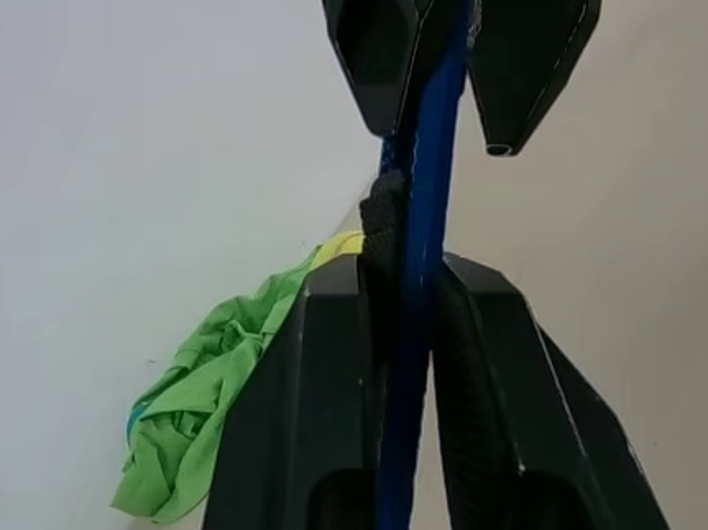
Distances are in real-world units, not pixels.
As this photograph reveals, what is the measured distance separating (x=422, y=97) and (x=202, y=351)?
526 mm

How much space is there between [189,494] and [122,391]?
130 millimetres

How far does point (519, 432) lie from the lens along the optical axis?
0.062 metres

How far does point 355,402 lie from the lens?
0.206 ft

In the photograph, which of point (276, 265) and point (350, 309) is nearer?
point (350, 309)

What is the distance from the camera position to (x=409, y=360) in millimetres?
87

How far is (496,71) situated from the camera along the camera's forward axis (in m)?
0.115

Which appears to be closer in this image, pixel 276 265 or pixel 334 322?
pixel 334 322

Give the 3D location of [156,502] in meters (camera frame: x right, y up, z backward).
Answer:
(-0.158, -0.191, -0.525)

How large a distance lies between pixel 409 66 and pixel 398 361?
1.55 inches

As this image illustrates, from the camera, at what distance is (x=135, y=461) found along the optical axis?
51.4 cm

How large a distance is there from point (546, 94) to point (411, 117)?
0.099 feet

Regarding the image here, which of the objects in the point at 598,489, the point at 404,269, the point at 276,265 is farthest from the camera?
the point at 276,265

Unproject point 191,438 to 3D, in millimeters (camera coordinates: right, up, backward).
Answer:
(-134, -143, -539)

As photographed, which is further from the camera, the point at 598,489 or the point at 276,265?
the point at 276,265

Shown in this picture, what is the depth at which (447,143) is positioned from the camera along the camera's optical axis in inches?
3.41

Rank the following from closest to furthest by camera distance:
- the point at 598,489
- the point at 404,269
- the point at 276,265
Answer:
the point at 598,489, the point at 404,269, the point at 276,265

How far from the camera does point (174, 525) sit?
0.574 meters

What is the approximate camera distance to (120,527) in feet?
1.899

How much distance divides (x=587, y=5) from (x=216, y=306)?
1.912 feet

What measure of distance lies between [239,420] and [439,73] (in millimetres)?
52

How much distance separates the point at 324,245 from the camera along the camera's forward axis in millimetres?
693

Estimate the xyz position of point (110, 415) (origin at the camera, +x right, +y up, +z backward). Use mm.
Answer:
(-222, -138, -596)
